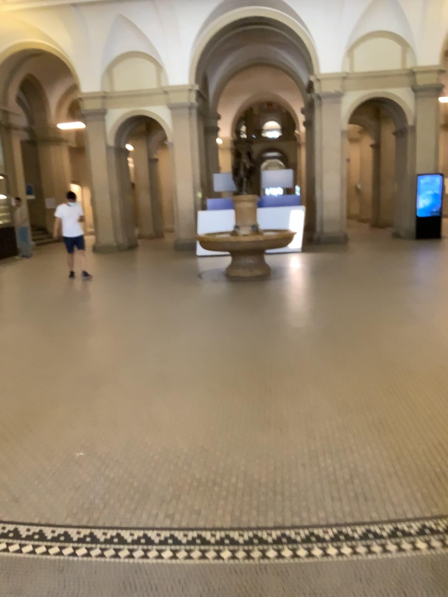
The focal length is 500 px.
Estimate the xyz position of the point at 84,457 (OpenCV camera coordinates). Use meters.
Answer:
(-0.82, 0.94, 2.94)

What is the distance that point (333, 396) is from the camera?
3.64 metres

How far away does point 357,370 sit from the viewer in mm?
4137

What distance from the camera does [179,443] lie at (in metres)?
3.06

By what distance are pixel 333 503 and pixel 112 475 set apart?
1.17 m

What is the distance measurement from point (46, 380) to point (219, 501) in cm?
236

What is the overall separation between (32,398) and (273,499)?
2.23 metres

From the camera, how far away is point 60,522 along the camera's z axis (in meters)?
2.35

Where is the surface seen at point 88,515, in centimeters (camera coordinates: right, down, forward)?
(-65, 104, 239)

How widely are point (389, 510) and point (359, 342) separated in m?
2.66

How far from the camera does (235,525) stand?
7.41ft

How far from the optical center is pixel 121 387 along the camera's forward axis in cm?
402

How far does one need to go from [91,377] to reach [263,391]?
1498 mm

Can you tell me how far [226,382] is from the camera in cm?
402

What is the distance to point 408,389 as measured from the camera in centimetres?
369

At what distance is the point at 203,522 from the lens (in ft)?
7.49

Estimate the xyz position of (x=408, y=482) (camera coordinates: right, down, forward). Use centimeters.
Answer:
(92, 93, 252)
